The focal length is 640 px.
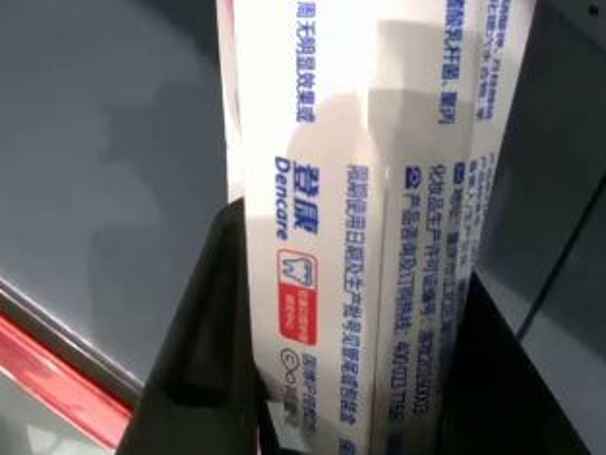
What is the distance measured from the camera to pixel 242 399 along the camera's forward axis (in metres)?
0.08

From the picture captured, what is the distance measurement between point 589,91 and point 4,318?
31.4 cm

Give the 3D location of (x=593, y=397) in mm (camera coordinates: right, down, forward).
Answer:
(142, 83, 315)

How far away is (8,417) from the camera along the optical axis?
1.04 metres

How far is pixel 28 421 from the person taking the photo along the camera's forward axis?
40.92 inches

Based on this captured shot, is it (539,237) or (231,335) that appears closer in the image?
(231,335)

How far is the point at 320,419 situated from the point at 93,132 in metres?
0.23

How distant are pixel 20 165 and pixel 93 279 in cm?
5.8

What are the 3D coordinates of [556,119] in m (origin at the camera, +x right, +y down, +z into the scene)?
(0.134, -0.057, 0.343)

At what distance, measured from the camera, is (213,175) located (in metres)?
0.29

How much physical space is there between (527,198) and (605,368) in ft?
0.30

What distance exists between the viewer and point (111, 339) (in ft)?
0.85

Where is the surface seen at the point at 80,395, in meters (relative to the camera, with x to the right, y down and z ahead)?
(-0.091, 0.069, 0.255)

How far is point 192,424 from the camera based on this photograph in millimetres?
78

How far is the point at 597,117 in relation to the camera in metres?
0.35

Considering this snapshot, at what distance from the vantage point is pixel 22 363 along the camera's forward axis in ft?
0.84

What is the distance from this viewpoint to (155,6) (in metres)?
0.30

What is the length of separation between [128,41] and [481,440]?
259mm

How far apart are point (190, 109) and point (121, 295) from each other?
0.09 meters
